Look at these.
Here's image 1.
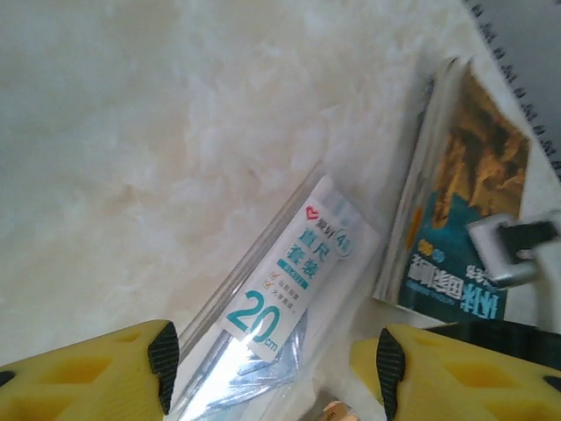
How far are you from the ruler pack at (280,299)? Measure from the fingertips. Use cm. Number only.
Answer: 14.6
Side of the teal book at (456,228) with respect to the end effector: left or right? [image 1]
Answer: right
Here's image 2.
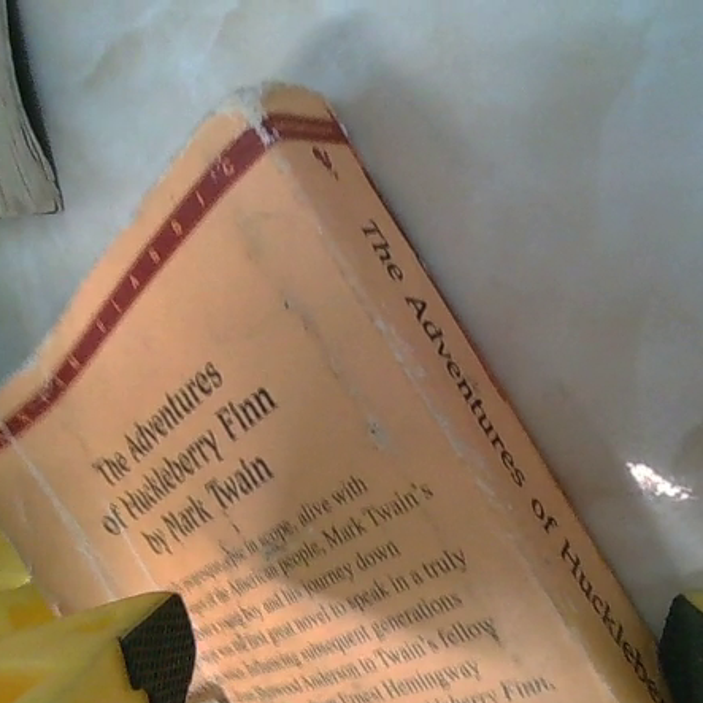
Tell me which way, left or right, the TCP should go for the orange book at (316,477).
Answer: left
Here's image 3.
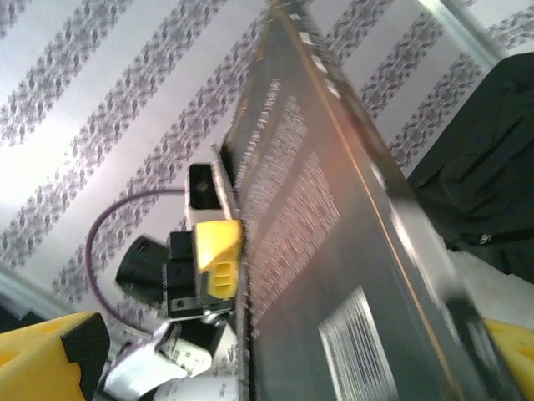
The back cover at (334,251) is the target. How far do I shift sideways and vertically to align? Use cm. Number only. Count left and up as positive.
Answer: [-2.1, 1.2]
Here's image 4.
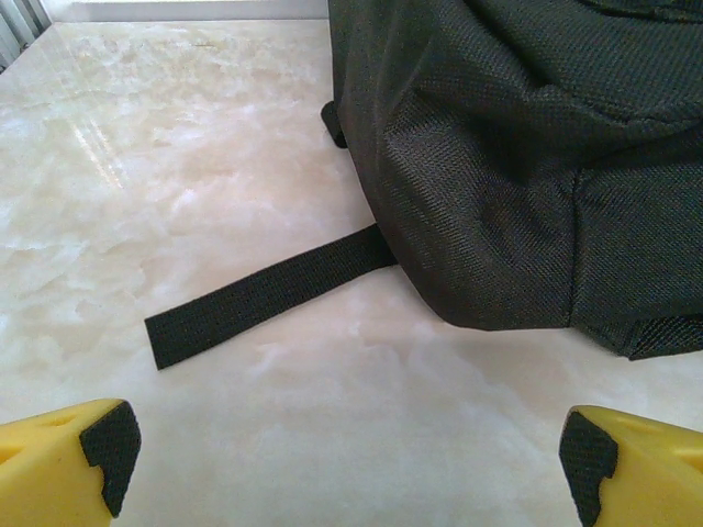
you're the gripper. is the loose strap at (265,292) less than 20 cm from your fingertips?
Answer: Yes
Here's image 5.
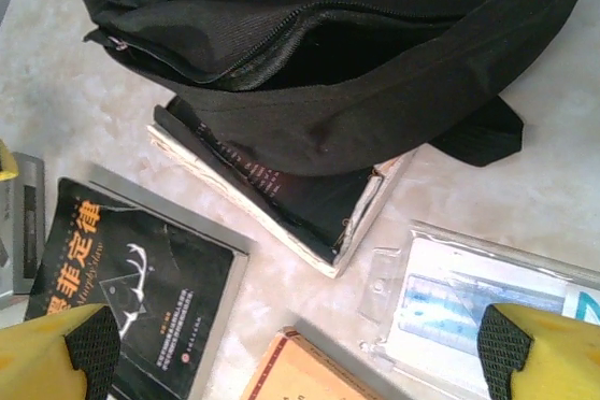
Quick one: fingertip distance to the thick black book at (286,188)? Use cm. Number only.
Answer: 20.8
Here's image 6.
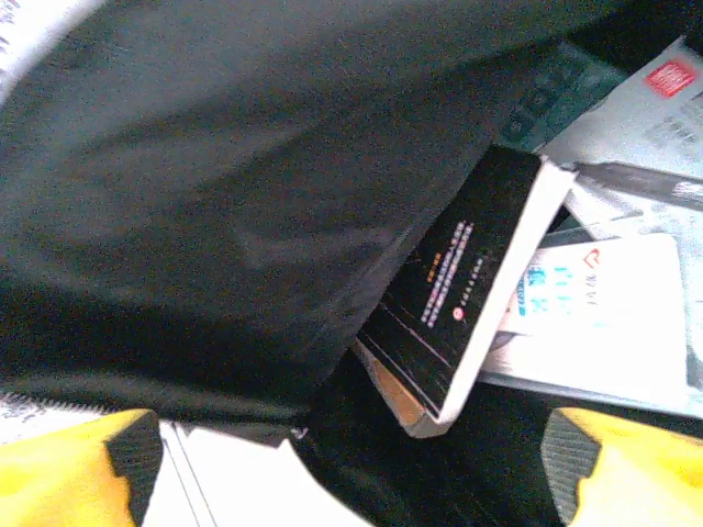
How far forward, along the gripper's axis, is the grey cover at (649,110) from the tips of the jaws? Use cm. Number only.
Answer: 14.9
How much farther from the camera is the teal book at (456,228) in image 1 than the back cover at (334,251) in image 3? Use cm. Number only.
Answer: 19.9
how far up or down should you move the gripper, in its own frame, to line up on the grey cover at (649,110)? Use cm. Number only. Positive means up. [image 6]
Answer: 5.1
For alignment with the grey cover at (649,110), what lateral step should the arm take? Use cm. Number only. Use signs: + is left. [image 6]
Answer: -14.4
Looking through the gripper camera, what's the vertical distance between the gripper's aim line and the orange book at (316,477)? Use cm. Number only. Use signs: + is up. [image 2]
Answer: 2.2
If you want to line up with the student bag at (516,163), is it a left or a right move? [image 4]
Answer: right
